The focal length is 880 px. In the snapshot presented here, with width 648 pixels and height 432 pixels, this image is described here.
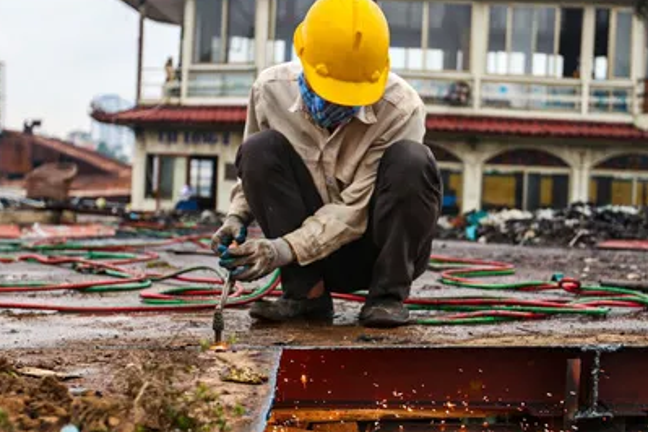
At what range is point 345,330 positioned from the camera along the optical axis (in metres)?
3.46

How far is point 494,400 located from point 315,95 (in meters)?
1.35

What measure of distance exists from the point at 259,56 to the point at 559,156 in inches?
265

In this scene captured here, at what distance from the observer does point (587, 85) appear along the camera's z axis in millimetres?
18227

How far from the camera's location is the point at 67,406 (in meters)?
1.92

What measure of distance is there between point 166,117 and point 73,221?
3.99 metres

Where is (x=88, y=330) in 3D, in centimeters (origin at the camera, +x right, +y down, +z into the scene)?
(-93, 45, 352)

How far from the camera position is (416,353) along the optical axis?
288 centimetres

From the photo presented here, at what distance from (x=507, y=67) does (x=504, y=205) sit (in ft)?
9.68

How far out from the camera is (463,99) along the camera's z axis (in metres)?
18.4

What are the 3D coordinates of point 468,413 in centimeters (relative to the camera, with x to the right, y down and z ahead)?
(48, 66, 291)

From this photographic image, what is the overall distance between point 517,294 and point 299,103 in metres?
2.30

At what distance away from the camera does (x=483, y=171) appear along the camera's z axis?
18600 millimetres

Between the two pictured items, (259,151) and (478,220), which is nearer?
(259,151)

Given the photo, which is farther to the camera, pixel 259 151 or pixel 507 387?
pixel 259 151

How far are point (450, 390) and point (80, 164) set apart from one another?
31301 millimetres

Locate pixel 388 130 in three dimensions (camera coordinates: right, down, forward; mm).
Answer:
(265, -347, 3566)

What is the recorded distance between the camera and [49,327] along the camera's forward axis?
3631 millimetres

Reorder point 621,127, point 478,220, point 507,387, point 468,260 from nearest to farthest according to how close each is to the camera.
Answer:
point 507,387
point 468,260
point 478,220
point 621,127

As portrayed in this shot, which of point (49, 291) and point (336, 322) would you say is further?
point (49, 291)

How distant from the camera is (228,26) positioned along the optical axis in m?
19.1

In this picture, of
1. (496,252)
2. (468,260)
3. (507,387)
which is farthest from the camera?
(496,252)

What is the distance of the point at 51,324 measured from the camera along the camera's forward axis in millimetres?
3743
